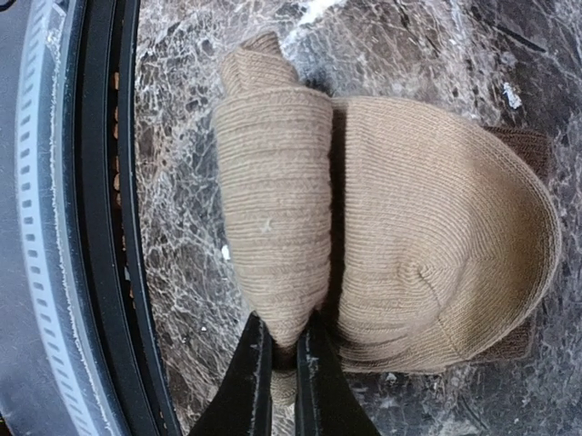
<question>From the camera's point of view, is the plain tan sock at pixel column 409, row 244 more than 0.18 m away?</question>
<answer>No</answer>
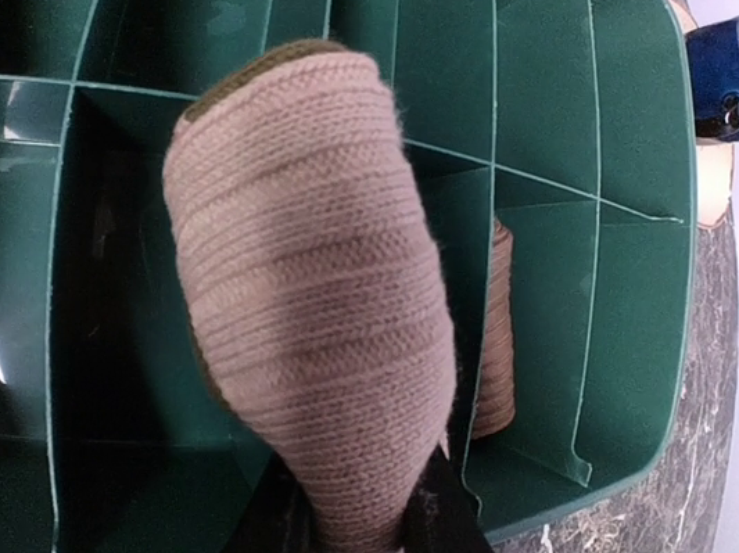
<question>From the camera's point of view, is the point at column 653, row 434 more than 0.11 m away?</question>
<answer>Yes</answer>
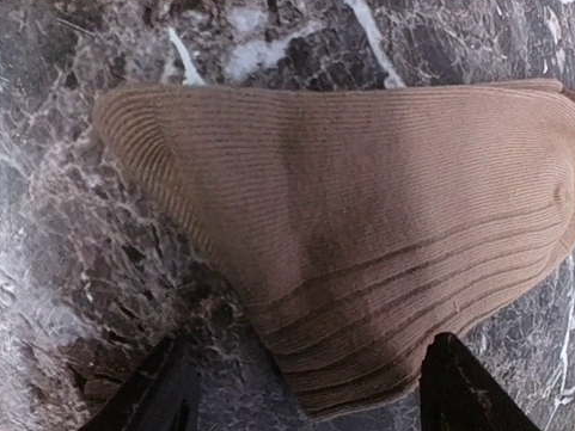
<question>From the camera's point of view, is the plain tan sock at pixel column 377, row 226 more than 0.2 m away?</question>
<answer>No</answer>
